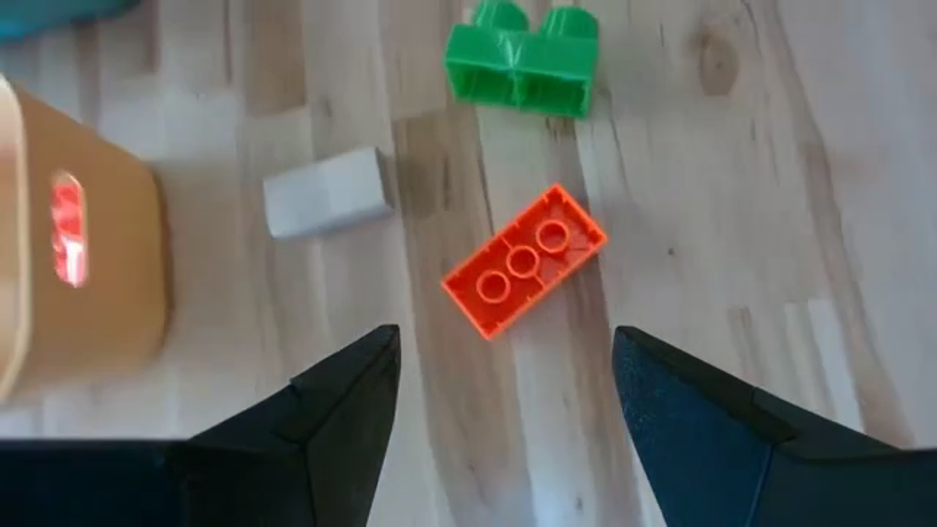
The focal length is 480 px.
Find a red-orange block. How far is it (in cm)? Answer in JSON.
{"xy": [551, 239], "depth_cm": 19.8}
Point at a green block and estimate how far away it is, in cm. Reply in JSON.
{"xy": [519, 68], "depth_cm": 19.5}
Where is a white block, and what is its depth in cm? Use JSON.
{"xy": [324, 196], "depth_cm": 22.5}
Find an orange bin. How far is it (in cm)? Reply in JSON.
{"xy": [82, 271], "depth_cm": 19.9}
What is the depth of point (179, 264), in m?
0.254
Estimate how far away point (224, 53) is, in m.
0.264
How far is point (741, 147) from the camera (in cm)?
20.1
